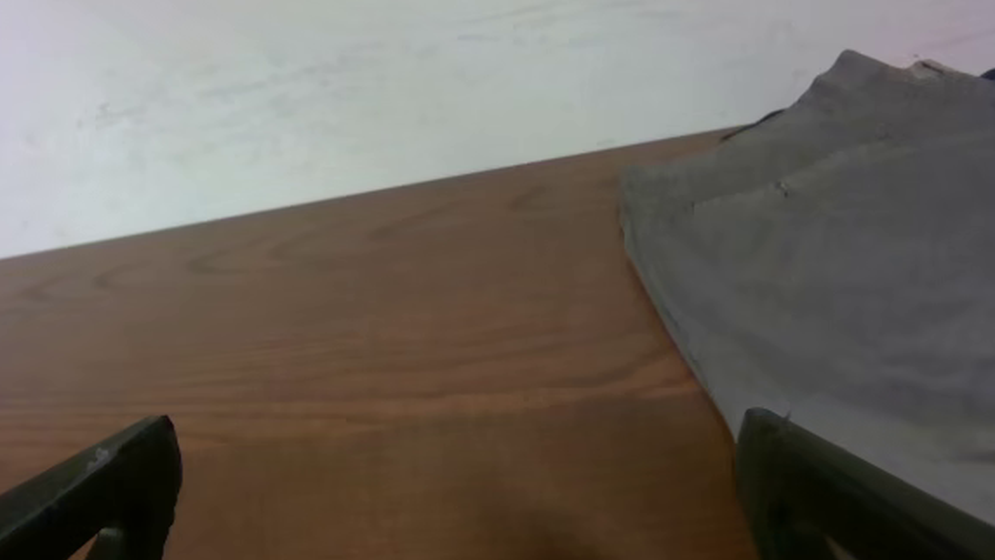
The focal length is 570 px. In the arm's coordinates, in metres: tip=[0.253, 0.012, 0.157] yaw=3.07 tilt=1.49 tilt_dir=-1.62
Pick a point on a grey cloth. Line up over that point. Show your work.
Grey cloth: at (818, 237)
Going straight down, the gripper lands: below the picture
Error right in the picture: about 0.195 m
Error up in the picture: about 0.238 m
Picture right, in the arm's axes = (cos(yaw), sin(yaw)) = (cos(3.07), sin(3.07)) = (-0.997, 0.072)
Picture up, in the arm's axes = (-sin(yaw), cos(yaw)) = (-0.072, -0.997)
Move = error right * picture right + error up * picture up = 0.195 * (-0.997, 0.072) + 0.238 * (-0.072, -0.997) = (-0.212, -0.223) m
New position = tip + move = (0.253, 0.012) + (-0.212, -0.223) = (0.041, -0.211) m
Length of the move = sqrt((-0.212)^2 + (-0.223)^2) = 0.308 m
Lined up before the move (within 0.02 m)? 0.308 >= 0.02, so no
